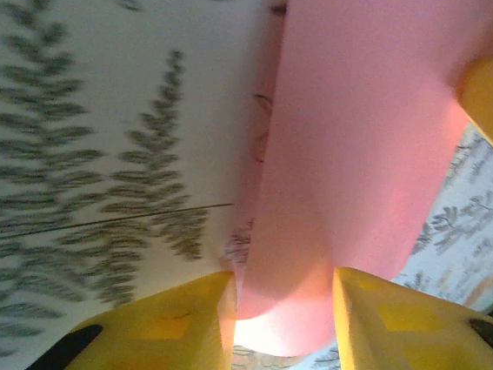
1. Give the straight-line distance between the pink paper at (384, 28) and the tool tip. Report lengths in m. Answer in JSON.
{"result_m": 0.072}
